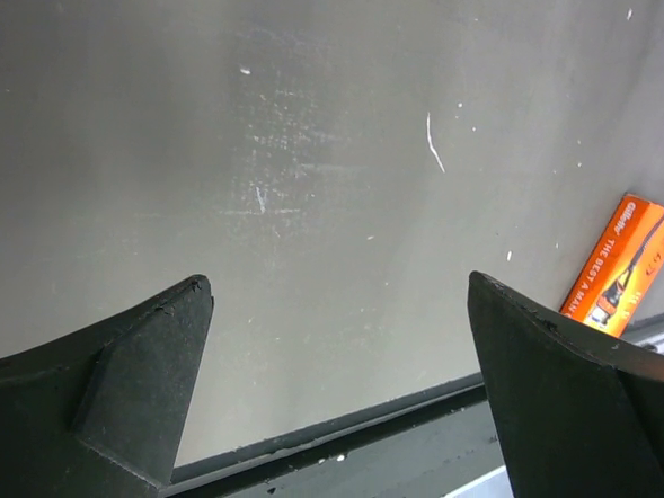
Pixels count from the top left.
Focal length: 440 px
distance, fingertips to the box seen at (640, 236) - 15 inches
